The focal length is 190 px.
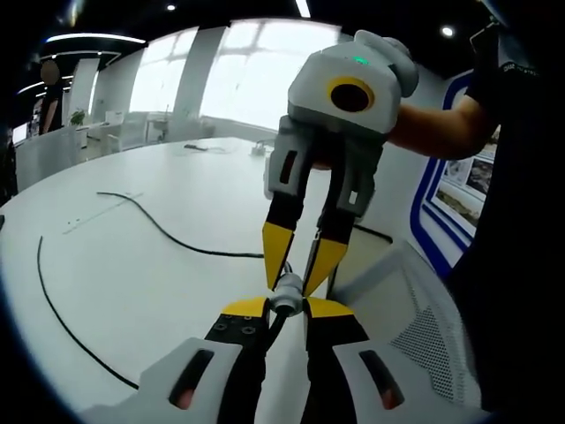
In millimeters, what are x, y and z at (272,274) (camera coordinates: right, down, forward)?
(-10, 43, 130)

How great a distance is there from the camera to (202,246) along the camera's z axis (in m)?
0.357

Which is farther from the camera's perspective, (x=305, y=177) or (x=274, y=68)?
(x=274, y=68)

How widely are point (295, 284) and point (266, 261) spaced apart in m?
0.026

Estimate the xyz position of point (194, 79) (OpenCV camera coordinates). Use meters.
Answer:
(-1.506, -2.221, 2.214)

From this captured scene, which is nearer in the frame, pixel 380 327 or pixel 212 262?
pixel 380 327

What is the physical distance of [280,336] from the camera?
0.762ft

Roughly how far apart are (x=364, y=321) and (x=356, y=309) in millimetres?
34

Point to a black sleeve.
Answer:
[508,97]

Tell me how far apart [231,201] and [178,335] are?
0.439 m

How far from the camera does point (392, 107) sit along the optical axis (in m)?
0.087

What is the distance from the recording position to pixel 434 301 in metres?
0.171

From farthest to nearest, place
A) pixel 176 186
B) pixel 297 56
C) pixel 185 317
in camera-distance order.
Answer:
pixel 297 56 → pixel 176 186 → pixel 185 317

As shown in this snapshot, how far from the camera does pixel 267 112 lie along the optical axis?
220.6 centimetres

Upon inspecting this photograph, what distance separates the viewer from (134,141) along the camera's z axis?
1.953 m

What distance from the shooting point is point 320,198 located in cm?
82.6

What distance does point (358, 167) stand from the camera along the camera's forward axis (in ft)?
0.440

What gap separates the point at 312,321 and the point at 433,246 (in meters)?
1.931
